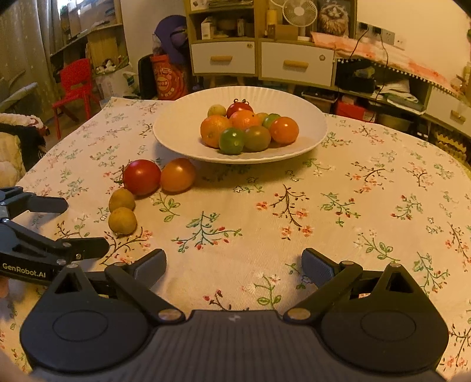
- What is the direct line distance between the bright red plastic chair near <75, 87> and the orange tomato near <177, 175>?
A: 46 inches
B: 22 inches
C: 67 inches
D: 32 inches
- C
- What's the distance from my viewpoint to the glossy red tomato near <142, 176>?
A: 8 inches
B: 13 inches
- A
- 0.7 inches of clearance, enough for the orange tomato near <177, 175>?
A: No
B: Yes
- A
- Measure the plain white ribbed plate near <176, 129> to the cream cotton tablecloth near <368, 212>, straight line.
A: 38 inches
B: 18 inches
C: 9 inches
D: 4 inches
- C
